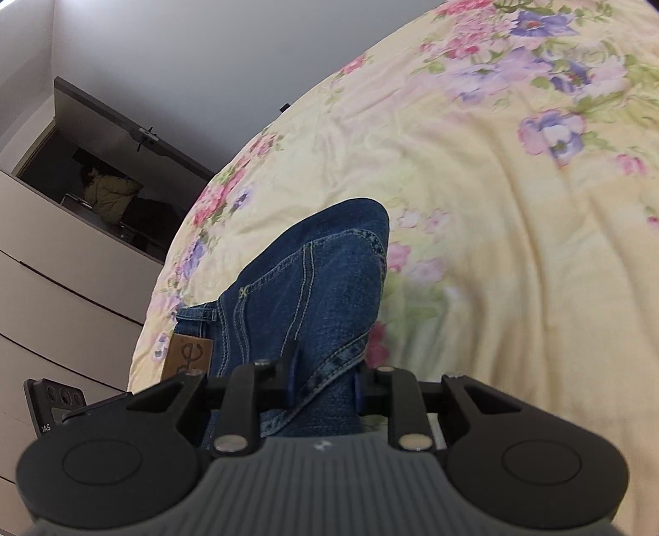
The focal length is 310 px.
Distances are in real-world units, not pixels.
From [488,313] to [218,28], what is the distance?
2.009 metres

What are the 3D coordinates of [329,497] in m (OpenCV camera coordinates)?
(0.000, 0.037, 0.042)

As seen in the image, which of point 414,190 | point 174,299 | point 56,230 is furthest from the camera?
point 56,230

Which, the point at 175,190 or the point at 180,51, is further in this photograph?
the point at 175,190

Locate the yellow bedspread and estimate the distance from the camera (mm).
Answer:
(517, 246), 206 mm

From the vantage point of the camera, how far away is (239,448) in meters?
0.054

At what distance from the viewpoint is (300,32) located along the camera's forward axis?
4.556ft

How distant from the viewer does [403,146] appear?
1.158 feet

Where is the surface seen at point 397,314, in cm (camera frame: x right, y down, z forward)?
(5.8, 3.9, 26.5)

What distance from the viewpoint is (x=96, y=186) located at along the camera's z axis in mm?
3333

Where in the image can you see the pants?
(319, 284)

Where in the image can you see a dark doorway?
[104, 192]

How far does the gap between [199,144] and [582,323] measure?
104.72 inches

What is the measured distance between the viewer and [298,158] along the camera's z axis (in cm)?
54.3

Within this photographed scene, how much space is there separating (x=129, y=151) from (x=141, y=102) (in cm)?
40.0

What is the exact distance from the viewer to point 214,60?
1586 millimetres

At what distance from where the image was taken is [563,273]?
17.0 cm

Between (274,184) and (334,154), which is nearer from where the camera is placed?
(334,154)

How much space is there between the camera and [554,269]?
6.95 inches

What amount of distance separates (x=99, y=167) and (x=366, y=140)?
465.3cm
